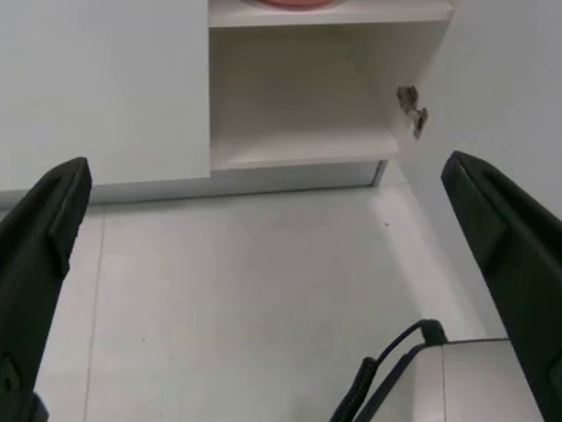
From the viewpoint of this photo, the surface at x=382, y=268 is 34.2 in away.
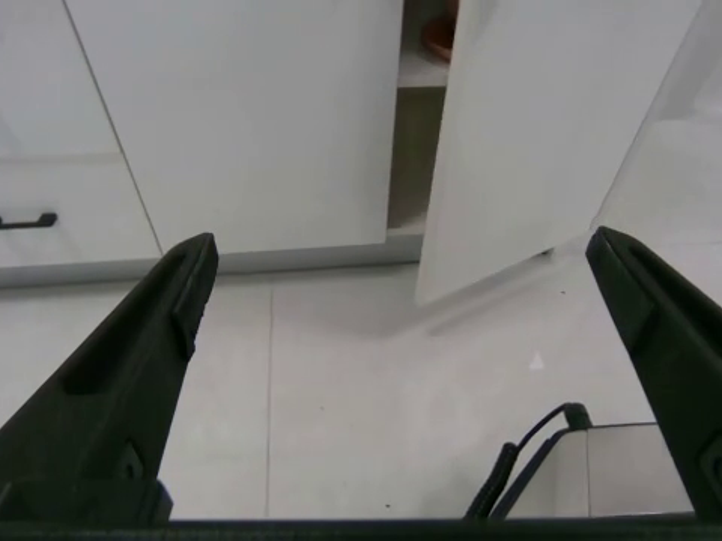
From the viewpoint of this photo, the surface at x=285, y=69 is 24.6 in away.
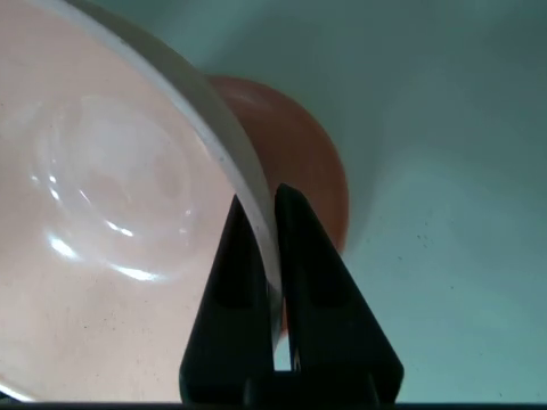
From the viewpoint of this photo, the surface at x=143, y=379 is 5.4 in away.
